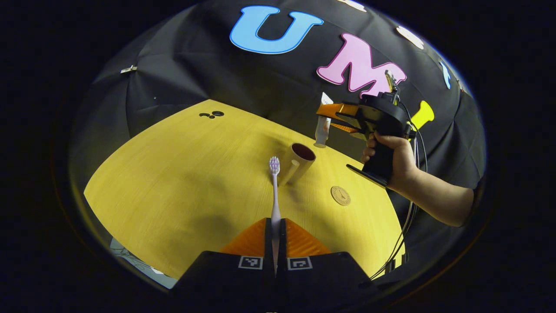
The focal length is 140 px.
Question: Estimate depth: point [264, 103]. I need it in meters.
Answer: 0.574 m

Question: Please tell me the depth of point [388, 179] as seen from the camera. I need it in meters.
Answer: 0.158 m

Question: how far away is point [311, 219] from the camera in this shot
I need it in meters.
Answer: 0.304 m

Question: Is it point [203, 189] or point [260, 181] that's closer to the camera?
Answer: Point [203, 189]

Question: Is it point [283, 241] or point [196, 73] that's farther from the camera?
Answer: Point [196, 73]

Question: Tell me how far it is between point [311, 219] and point [260, 181]. I need it in meters.
Answer: 0.168 m

